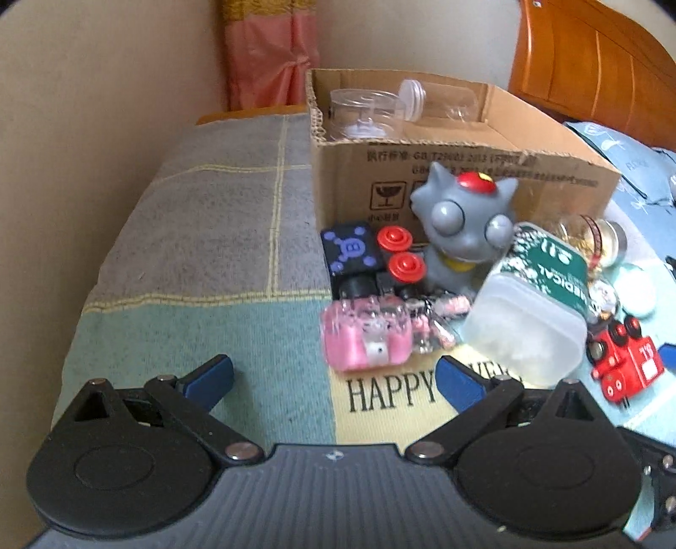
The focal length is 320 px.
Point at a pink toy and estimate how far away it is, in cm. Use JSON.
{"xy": [367, 332], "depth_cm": 13.5}
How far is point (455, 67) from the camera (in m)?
0.865
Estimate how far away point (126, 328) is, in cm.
16.0
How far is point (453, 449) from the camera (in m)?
0.057
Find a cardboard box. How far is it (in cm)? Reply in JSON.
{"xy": [369, 180], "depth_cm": 16.1}
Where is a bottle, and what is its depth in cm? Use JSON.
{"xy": [449, 105], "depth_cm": 34.6}
